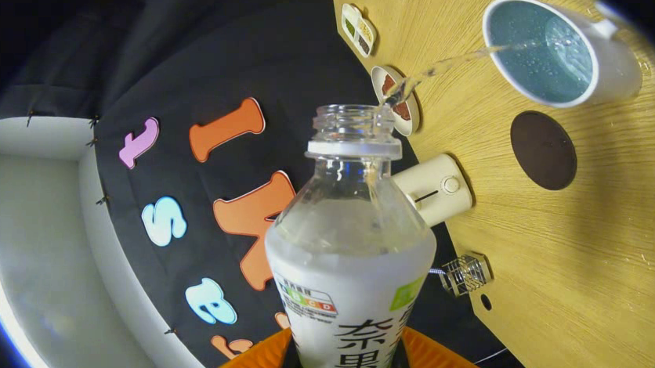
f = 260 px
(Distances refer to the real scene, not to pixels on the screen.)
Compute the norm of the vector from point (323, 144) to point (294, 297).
~5.9cm
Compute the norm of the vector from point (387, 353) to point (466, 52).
~33.5cm
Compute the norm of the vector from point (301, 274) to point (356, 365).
~6.1cm
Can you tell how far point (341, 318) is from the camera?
~7.2cm
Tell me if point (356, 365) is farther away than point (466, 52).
nope
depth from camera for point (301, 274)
~7.0cm
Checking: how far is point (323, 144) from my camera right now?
~8.1cm
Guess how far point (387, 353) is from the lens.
~8.6cm
